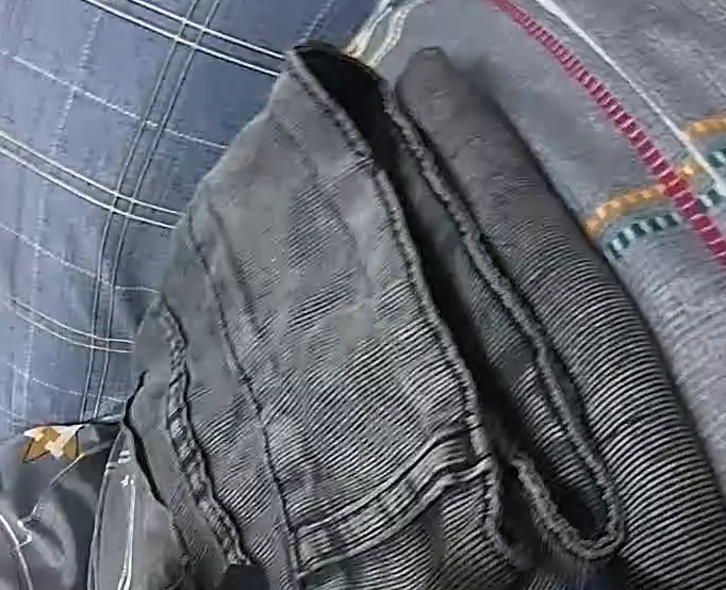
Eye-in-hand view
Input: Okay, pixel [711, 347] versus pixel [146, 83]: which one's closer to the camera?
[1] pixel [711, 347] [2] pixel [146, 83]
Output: 1
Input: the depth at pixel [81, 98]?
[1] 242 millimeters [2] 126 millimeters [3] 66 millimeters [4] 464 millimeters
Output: 4
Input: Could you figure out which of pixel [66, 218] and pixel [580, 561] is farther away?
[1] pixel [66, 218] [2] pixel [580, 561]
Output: 1
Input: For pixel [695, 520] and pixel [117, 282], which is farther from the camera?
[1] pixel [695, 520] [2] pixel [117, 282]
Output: 2
